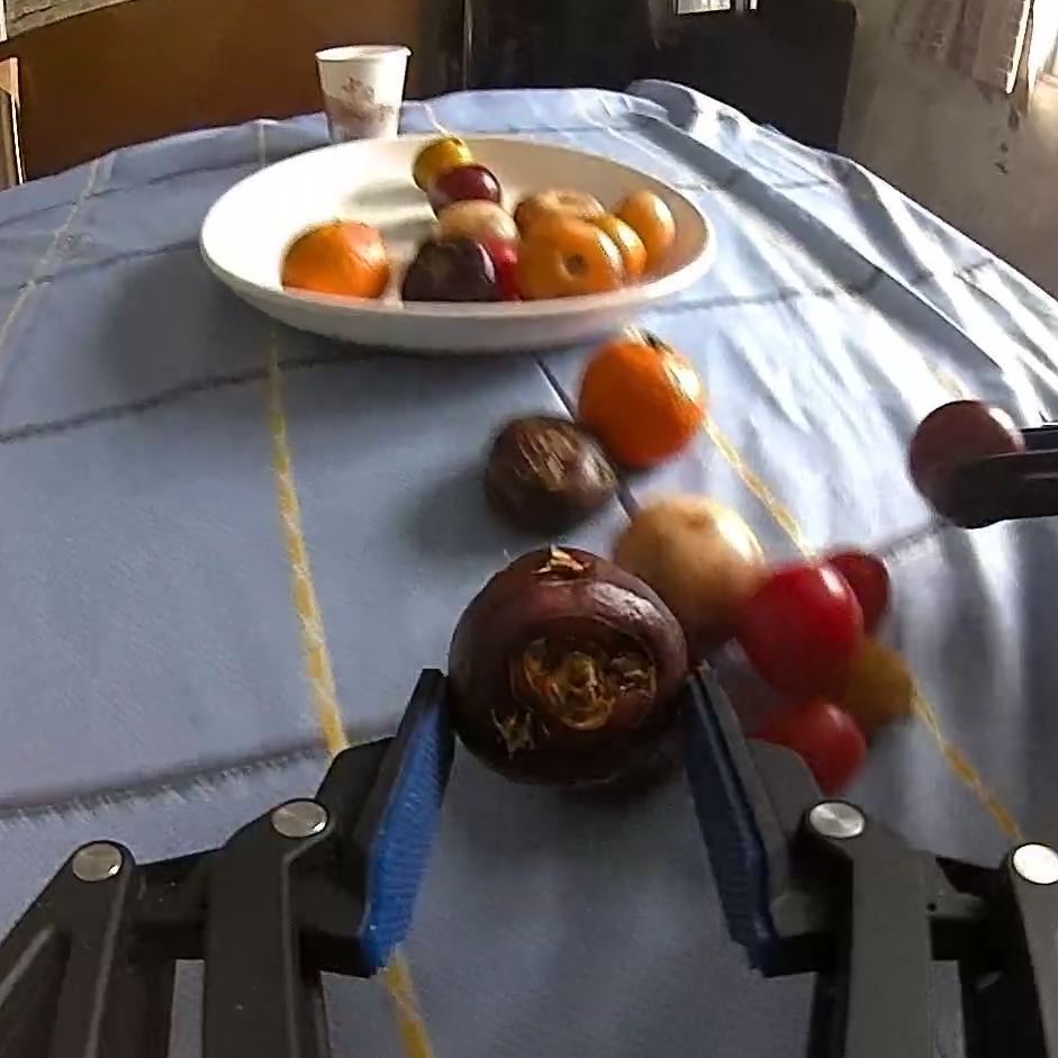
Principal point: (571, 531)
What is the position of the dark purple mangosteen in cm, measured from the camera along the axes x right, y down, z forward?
(0.1, 2.6, 10.9)

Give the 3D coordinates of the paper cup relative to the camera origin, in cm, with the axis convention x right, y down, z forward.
(-15.2, -32.2, 43.1)

